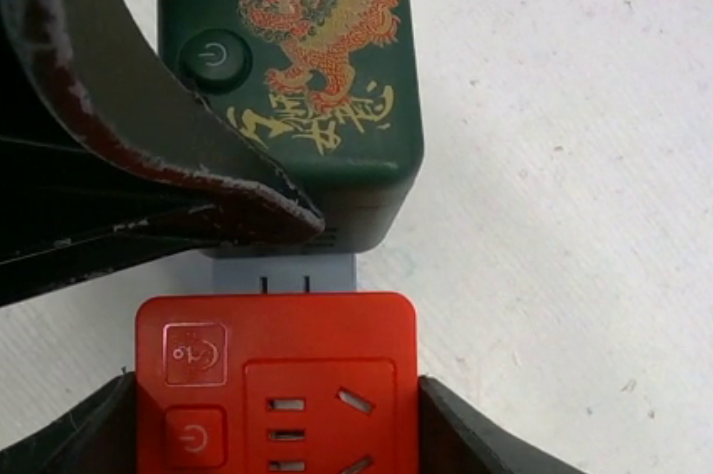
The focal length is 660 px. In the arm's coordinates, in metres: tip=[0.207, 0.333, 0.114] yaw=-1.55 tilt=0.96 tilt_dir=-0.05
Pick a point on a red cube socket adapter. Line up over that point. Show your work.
Red cube socket adapter: pixel (279, 464)
Going straight down, the gripper lands at: (278, 394)
Gap right in the picture ≈ -0.001 m
Gap up in the picture ≈ -0.014 m
Picture right, in the arm's axes = (cos(yaw), sin(yaw)) = (cos(-1.55), sin(-1.55)) = (0.021, -1.000)
Picture up, in the arm's axes = (-sin(yaw), cos(yaw)) = (1.000, 0.021)
Move = gap right × picture right + gap up × picture up = -0.001 × (0.021, -1.000) + (-0.014) × (1.000, 0.021) = (-0.014, 0.001) m
Goal = tip + move = (0.207, 0.333) + (-0.014, 0.001) = (0.193, 0.334) m
Length of the move = √((-0.014)² + 0.001²) = 0.014 m
Already lined up (within 0.02 m)? 0.014 < 0.02, so yes
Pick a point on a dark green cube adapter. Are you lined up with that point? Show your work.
Dark green cube adapter: pixel (295, 42)
Going straight down, the gripper lands at: (278, 394)
Gap right in the picture ≈ 0.002 m
Gap up in the picture ≈ 0.073 m
Picture right, in the arm's axes = (cos(yaw), sin(yaw)) = (cos(-1.55), sin(-1.55)) = (0.021, -1.000)
Picture up, in the arm's axes = (-sin(yaw), cos(yaw)) = (1.000, 0.021)
Move = gap right × picture right + gap up × picture up = 0.002 × (0.021, -1.000) + 0.073 × (1.000, 0.021) = (0.073, 0.000) m
Goal = tip + move = (0.207, 0.333) + (0.073, 0.000) = (0.280, 0.333) m
Length of the move = √(0.073² + 0.000²) = 0.073 m
Lined up (within 0.02 m)? 0.073 ≥ 0.02, so no
